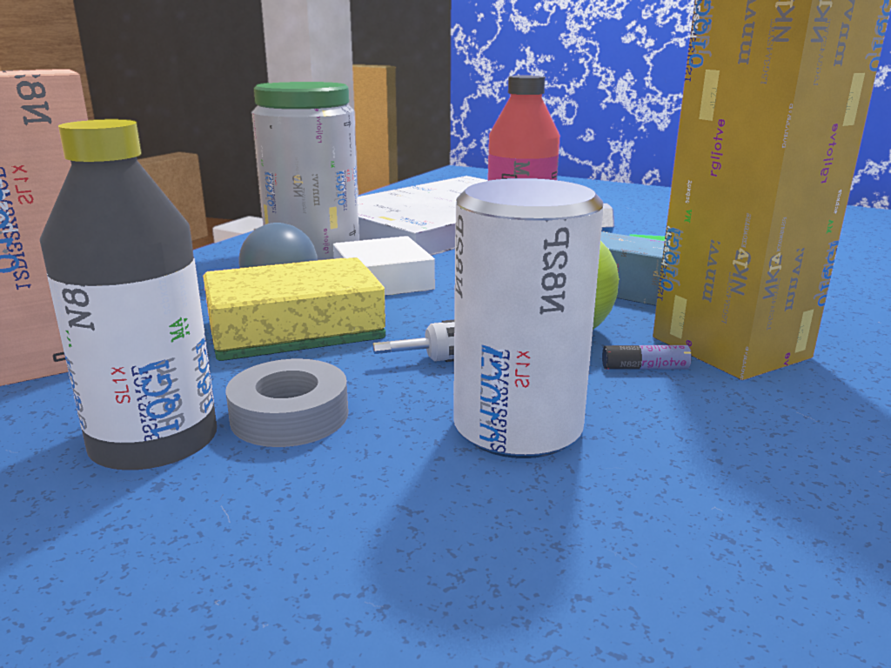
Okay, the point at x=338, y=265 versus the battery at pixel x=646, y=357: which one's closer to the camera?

the battery at pixel x=646, y=357

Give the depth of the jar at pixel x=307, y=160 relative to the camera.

568 mm

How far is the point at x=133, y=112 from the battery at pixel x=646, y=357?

4297 mm

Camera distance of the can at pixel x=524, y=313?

315 mm

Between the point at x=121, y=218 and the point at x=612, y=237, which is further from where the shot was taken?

the point at x=612, y=237

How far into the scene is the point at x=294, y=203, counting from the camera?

581 mm

